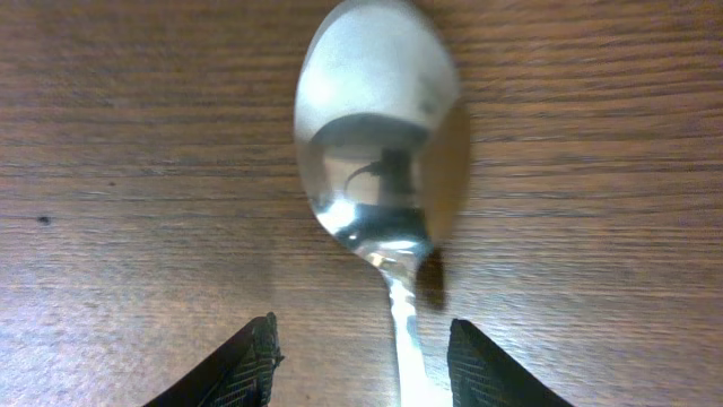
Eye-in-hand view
Please estimate how far the spoon near (380,114) lies ahead of the gripper tips along its pointing axis.
Answer: 0.6 in
Does the extended centerline of the gripper come within 1 in of the spoon near (380,114)?
A. Yes
B. No
Answer: B. No
